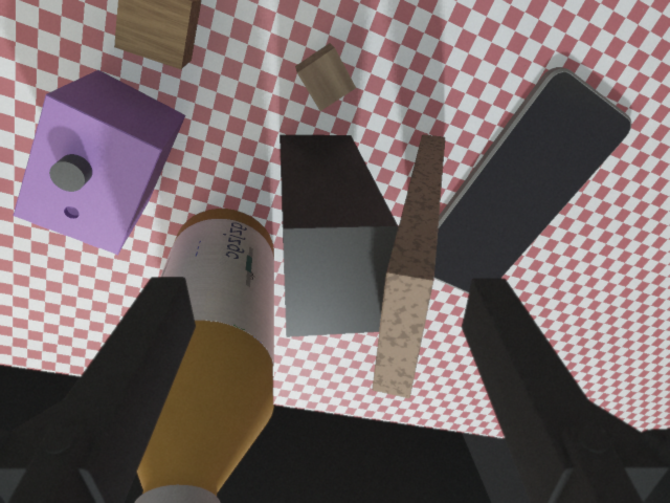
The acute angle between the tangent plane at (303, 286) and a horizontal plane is 0 deg.
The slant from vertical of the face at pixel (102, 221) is 90 deg.
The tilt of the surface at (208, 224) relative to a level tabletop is 90 deg.
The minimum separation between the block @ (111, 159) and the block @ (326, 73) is 2.7 inches.
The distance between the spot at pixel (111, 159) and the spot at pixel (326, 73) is 4.5 inches.
